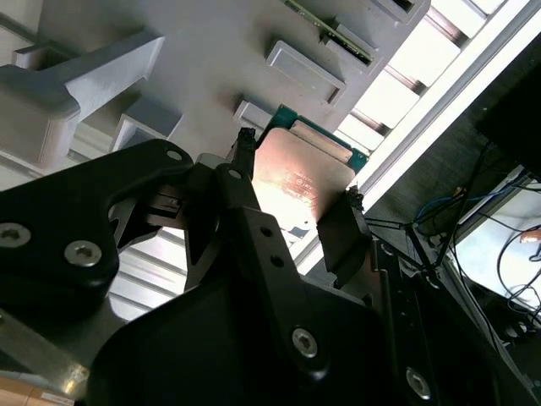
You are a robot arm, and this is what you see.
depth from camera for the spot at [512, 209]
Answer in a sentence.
The distance from the camera to the spot at [512, 209] is 1165 mm.
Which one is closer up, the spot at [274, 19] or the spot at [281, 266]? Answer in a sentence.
Of the spot at [274, 19] and the spot at [281, 266], the shallower in depth is the spot at [281, 266].
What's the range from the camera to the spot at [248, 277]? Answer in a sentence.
In camera coordinates, the spot at [248, 277] has a depth of 74 mm.
